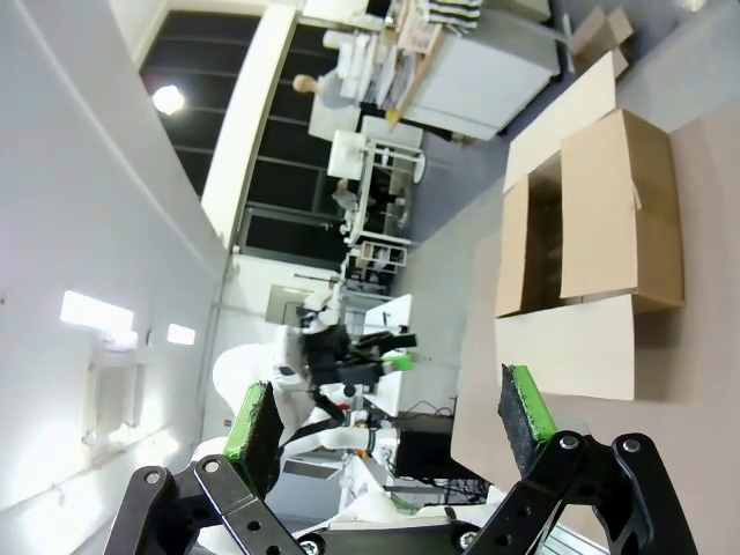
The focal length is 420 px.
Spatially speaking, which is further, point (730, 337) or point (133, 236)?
point (133, 236)

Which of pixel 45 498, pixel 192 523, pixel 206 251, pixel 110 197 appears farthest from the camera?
pixel 206 251

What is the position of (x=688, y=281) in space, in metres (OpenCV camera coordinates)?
(0.400, -0.005, 0.432)

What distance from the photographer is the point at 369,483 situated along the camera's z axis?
84.96 inches

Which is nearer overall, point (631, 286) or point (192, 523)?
point (192, 523)

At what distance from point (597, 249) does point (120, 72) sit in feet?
8.657

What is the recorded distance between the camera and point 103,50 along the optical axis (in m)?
1.687

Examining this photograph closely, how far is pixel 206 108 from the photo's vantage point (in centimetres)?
514.1

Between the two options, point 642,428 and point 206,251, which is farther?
point 206,251

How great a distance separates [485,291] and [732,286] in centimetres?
72.4

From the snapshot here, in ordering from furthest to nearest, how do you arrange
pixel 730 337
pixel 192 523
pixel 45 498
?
1. pixel 45 498
2. pixel 730 337
3. pixel 192 523

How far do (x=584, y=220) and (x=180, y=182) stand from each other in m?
3.655

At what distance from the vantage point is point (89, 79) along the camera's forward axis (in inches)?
65.70

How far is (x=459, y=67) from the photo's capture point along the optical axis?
1952mm

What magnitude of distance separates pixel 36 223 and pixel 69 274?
1.580 feet

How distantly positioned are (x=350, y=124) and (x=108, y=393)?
3600 mm

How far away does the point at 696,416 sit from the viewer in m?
0.373

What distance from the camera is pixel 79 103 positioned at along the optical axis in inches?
65.84

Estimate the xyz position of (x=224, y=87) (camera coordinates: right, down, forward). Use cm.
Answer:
(-212.2, -279.7, 520.5)

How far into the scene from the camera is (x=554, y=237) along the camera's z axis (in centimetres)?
74.2

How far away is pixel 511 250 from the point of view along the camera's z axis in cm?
72.3

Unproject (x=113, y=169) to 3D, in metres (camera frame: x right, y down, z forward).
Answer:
(-1.664, -0.741, 2.241)

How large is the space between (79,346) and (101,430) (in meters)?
0.765
